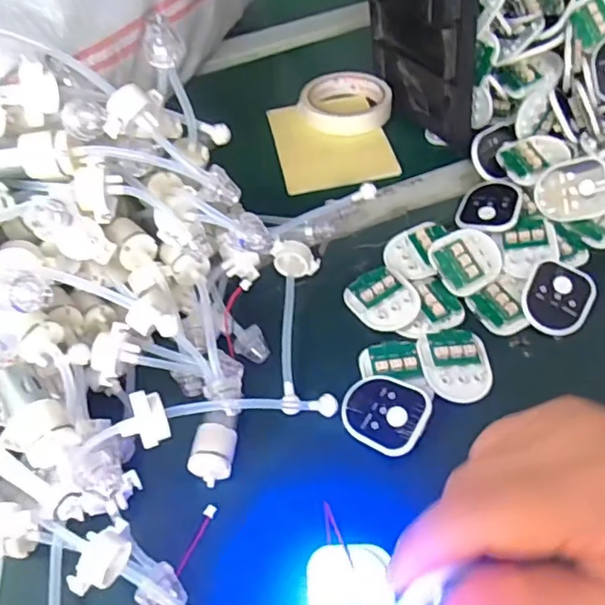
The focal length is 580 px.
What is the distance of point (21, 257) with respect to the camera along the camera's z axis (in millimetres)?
346

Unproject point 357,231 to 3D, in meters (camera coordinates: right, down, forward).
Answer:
(0.047, -0.061, 0.498)

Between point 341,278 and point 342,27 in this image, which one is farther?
point 342,27

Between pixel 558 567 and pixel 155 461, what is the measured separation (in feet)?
0.927

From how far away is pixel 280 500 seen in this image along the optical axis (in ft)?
1.248

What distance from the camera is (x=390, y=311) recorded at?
1.457 ft

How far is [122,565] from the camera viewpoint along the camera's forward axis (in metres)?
0.331

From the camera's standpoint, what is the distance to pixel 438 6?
1.531 ft

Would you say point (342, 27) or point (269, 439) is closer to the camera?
point (269, 439)

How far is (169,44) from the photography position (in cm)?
34.3

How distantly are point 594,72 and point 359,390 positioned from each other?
0.357 metres

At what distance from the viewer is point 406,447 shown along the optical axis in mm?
373

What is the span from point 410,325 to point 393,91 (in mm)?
295

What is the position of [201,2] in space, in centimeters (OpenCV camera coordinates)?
(-10.6, -31.5, 60.7)

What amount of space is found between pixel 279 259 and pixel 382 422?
157 millimetres

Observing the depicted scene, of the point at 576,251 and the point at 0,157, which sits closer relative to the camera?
the point at 0,157

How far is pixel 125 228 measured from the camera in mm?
388

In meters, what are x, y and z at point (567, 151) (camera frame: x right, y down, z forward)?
(0.232, -0.132, 0.505)

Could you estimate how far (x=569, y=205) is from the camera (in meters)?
0.486

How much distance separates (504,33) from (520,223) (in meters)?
0.173

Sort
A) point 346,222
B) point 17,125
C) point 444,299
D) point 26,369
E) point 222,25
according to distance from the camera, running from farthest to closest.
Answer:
point 222,25 > point 346,222 > point 444,299 > point 17,125 > point 26,369

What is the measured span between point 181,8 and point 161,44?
0.283 metres

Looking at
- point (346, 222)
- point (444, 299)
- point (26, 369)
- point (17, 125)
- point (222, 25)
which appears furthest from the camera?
point (222, 25)
